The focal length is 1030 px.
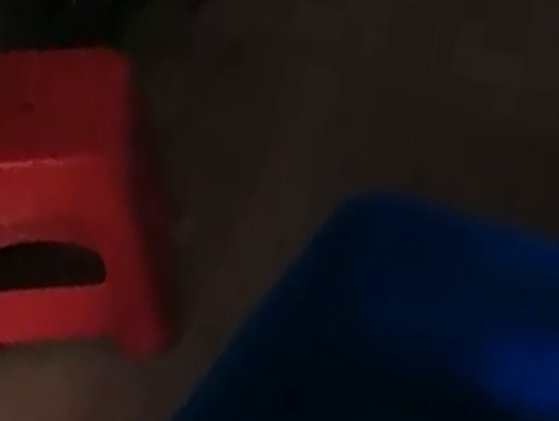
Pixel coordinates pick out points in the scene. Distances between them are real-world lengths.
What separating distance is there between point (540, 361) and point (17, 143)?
2.029 ft

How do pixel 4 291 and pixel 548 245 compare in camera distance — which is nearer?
pixel 548 245

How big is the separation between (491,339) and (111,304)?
444 mm

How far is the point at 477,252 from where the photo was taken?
1011 millimetres

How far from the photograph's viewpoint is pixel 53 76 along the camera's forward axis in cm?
126.8

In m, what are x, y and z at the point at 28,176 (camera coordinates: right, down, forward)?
(-0.282, -0.038, 1.175)

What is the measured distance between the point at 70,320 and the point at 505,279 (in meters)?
0.510

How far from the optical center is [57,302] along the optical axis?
119.9 cm

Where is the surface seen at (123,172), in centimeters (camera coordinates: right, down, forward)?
(-18.4, -4.5, 122.8)

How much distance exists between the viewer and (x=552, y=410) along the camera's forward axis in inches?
39.50

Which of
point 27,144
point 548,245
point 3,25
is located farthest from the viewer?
point 3,25

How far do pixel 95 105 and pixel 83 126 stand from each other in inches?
1.39

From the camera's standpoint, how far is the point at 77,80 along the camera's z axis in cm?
126.9

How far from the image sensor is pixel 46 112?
48.28 inches

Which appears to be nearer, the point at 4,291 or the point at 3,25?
the point at 4,291

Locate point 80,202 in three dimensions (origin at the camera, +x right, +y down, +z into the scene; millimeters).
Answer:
(-228, -10, 1195)

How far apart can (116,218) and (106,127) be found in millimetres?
111

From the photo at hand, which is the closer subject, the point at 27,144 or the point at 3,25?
the point at 27,144

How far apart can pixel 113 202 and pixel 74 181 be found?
0.051 metres

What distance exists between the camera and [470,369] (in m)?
1.031

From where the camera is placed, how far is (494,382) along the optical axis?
1027mm

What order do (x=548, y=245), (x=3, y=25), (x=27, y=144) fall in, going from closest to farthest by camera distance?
(x=548, y=245) < (x=27, y=144) < (x=3, y=25)

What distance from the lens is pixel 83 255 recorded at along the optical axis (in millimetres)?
1201
